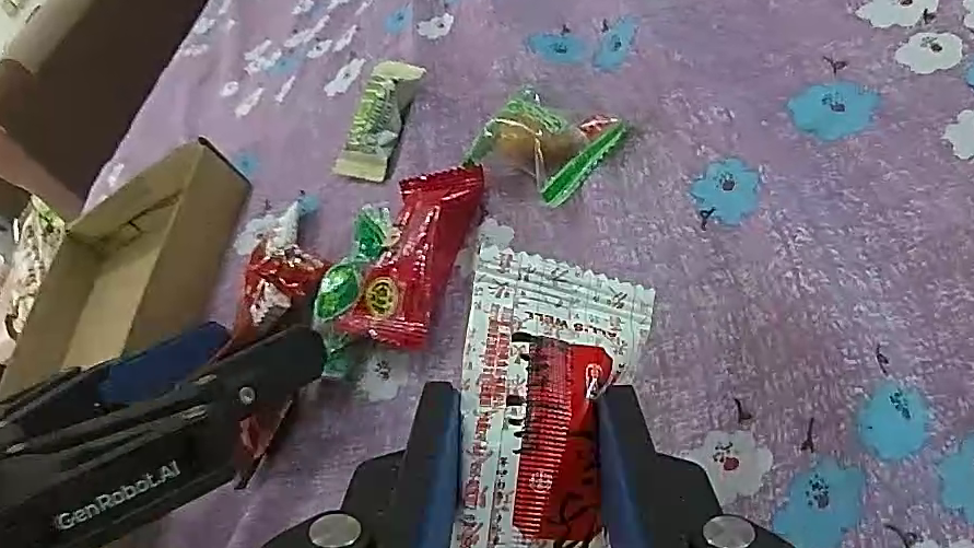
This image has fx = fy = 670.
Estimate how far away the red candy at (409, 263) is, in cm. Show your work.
Physical span ~ 6.5 cm
Opposite edges: (377, 341), (448, 170)
Apparent span = sqrt((448 - 377)**2 + (341 - 170)**2) = 185 px
Depth = focal length * physical span / apparent span = 670 * 6.5 / 185 = 23.5 cm
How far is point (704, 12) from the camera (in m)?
0.229
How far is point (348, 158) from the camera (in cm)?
29.5
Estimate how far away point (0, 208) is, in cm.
262.9
